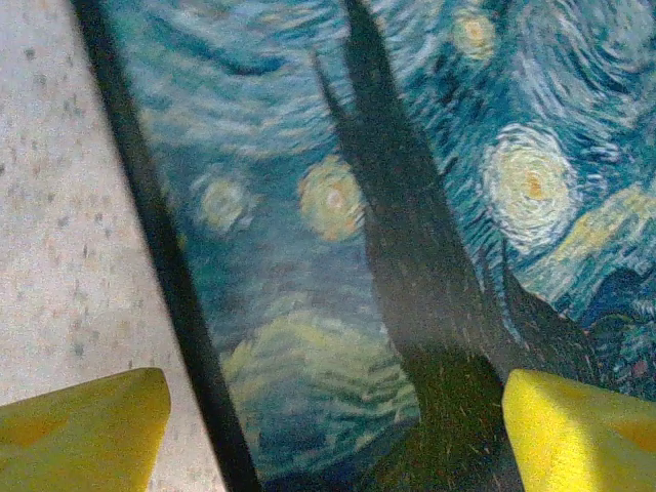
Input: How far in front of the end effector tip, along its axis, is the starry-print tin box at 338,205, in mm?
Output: about 97 millimetres
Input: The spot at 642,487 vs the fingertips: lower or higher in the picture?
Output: lower
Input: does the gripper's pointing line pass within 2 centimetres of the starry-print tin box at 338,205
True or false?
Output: true
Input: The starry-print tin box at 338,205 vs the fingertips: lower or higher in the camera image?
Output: higher
